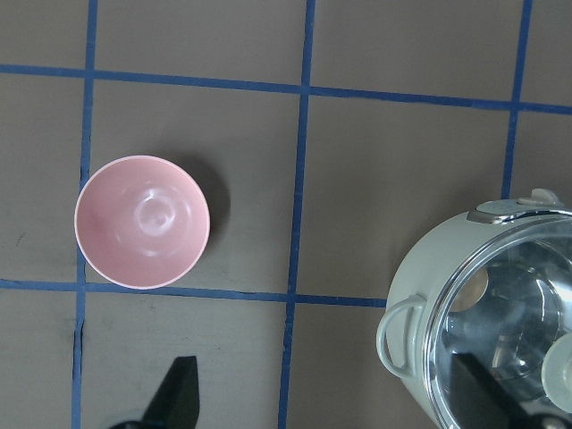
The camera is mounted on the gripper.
Would the pink bowl near x=141, y=221 be in the half of this photo touching the neighbouring image if the neighbour went on the right?
A: yes
B: no
B
Pushing the pink bowl near x=141, y=221 leftward: does that bring it nearer the image centre?
A: no
B: yes
A
